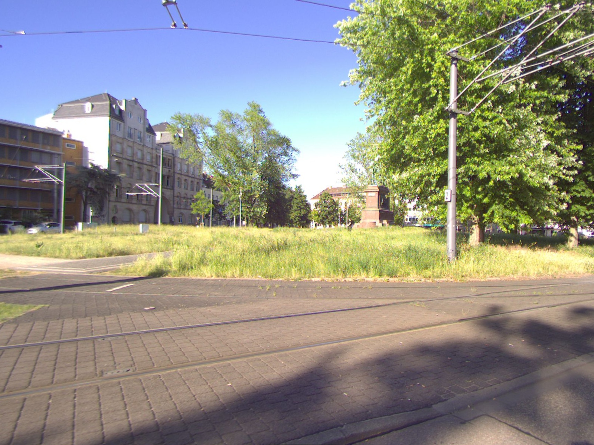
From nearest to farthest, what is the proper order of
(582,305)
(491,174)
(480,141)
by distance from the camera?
(582,305)
(491,174)
(480,141)

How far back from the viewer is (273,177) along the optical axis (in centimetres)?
6587

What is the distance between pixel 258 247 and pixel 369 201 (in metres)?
38.2

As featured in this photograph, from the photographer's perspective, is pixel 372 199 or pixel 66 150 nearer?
pixel 372 199

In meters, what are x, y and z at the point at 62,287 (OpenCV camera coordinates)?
(-4.89, 1.30, 7.69)

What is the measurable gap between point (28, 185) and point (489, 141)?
68810mm

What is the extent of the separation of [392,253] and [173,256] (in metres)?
6.96

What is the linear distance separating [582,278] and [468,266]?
337cm

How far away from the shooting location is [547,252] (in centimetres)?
1357

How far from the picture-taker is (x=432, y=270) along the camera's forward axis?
35.0 ft

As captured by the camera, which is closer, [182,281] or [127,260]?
[182,281]

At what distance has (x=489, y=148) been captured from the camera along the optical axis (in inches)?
567

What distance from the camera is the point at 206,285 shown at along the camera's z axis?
8236 mm

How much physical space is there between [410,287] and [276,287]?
126 inches

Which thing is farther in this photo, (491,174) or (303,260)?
(491,174)

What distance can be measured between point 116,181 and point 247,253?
6618cm

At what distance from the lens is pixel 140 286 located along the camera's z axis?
794cm

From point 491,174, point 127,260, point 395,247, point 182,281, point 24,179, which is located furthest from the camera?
point 24,179

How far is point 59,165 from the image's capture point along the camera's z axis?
193ft

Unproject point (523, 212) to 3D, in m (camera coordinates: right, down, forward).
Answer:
(9.02, -0.37, 14.45)

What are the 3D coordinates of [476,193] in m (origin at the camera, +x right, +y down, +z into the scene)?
(7.23, -1.13, 14.67)

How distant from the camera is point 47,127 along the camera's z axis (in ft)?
199

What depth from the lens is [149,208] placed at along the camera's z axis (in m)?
77.7
